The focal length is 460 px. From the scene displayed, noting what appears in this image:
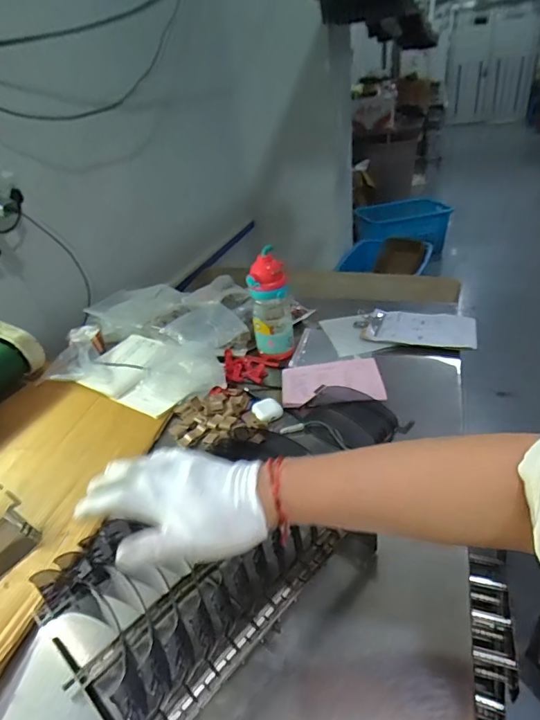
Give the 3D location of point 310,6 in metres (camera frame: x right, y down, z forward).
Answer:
(0.121, -1.056, 1.363)

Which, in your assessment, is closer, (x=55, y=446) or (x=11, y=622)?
(x=11, y=622)

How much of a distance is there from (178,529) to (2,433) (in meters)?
0.571

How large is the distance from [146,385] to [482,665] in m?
0.918

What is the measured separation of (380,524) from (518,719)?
3.332 feet

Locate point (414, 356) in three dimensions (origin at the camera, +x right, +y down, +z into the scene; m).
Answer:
(0.268, -0.007, 0.847)

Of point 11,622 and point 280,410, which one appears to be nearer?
point 11,622

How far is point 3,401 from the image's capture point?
32.70 inches

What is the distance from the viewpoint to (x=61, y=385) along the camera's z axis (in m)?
0.854

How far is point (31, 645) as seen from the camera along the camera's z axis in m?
0.482

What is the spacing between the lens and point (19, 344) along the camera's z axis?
2.716ft

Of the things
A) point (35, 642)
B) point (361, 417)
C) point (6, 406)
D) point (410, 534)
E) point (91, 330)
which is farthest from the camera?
point (91, 330)

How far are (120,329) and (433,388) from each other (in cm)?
66.9

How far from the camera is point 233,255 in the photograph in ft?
5.871

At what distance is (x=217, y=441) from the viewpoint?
0.716 m

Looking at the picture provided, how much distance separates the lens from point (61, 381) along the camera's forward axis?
2.802ft

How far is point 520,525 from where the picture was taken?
0.337 metres

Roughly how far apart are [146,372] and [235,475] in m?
0.513

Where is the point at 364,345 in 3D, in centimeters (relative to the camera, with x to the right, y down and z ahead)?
(18.6, -2.8, 89.6)

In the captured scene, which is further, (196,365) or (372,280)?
(372,280)

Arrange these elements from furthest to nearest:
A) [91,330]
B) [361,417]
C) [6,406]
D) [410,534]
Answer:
[91,330] → [6,406] → [361,417] → [410,534]

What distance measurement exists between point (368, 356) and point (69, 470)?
0.552 m

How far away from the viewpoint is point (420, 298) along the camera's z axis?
179.5cm
